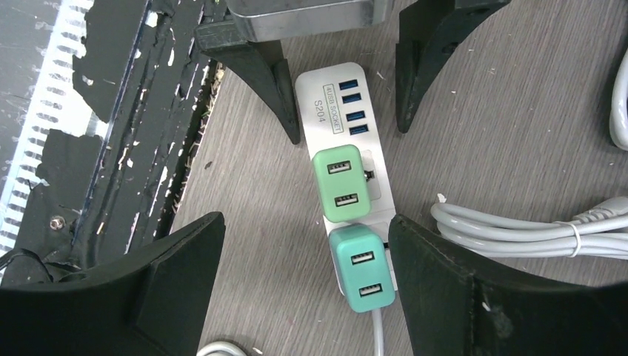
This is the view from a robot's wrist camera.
**If the photo is trimmed a little at a time from the bottom, which of the teal plug at 358,254 or the white power strip at 328,127 gets cut off first?**
The teal plug.

**Scanning the photo from top to bottom, which of the teal plug at 358,254 or the white power strip at 328,127 would you reach first?**
The white power strip.

